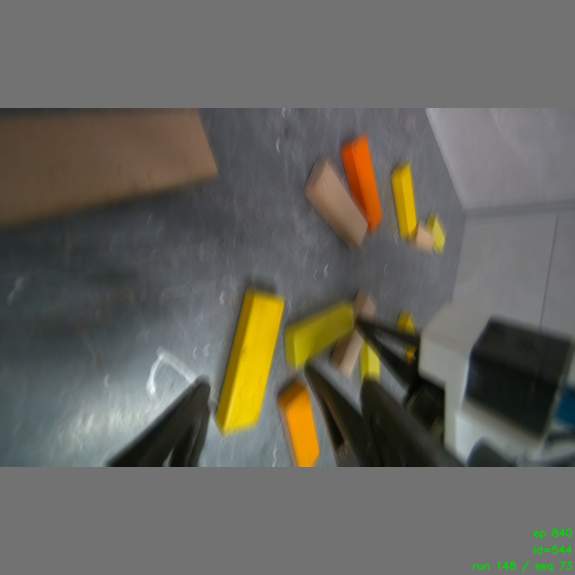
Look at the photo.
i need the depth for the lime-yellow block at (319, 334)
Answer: 18 centimetres
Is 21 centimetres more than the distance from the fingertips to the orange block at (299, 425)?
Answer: Yes
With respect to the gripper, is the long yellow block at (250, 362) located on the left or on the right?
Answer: Left
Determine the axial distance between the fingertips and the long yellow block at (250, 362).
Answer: 4 centimetres
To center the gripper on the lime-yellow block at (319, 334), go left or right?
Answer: Right
